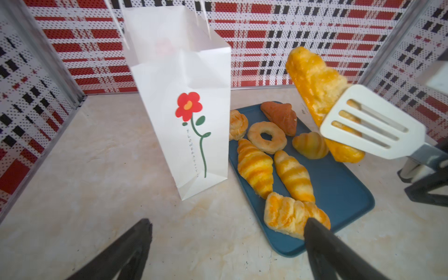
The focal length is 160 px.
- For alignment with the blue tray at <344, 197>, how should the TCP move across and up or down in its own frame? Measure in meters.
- 0.266 meters to the right / 0.182 meters down
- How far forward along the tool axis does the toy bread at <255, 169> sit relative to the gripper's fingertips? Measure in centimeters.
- 21.2 centimeters
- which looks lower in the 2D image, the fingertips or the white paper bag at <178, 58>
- the fingertips
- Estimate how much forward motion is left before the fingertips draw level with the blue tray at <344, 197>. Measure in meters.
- 0.196 meters
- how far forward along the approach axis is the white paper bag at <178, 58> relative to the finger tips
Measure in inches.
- 4.7 inches
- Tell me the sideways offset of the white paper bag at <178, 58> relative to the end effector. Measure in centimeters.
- 4.9 centimeters to the left
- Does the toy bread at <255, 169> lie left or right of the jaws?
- right
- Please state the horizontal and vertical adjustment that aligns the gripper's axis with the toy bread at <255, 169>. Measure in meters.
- 0.064 meters to the right / 0.120 meters down
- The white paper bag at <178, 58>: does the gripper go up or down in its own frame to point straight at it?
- up
